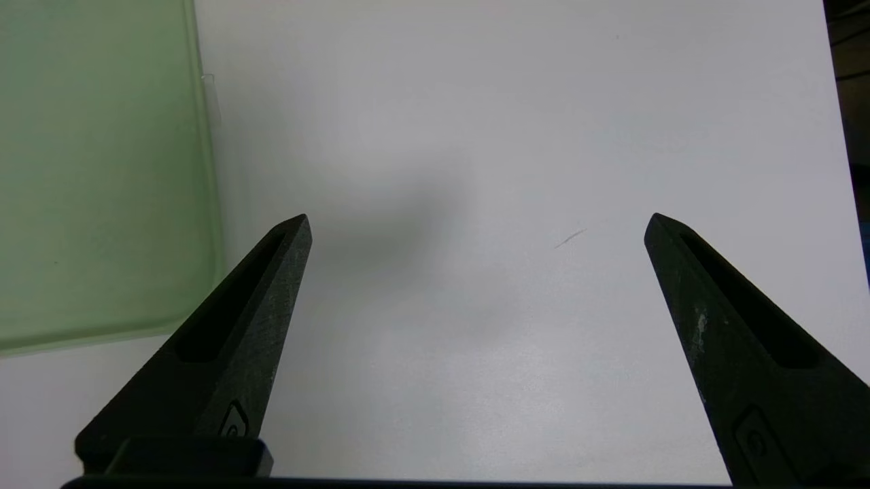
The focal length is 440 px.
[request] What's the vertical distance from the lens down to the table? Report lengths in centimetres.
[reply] Approx. 25.6 centimeters.
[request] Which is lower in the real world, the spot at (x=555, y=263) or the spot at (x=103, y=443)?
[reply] The spot at (x=555, y=263).
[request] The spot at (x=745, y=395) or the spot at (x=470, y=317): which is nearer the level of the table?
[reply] The spot at (x=470, y=317).
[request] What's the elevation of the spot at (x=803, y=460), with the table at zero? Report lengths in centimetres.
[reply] Approx. 19.6 centimeters.
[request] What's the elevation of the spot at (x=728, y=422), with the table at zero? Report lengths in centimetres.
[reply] Approx. 17.8 centimeters.
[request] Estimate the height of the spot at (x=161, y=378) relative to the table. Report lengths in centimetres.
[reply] Approx. 18.2 centimeters.
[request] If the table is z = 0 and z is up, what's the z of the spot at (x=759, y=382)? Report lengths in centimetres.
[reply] Approx. 18.7 centimeters.
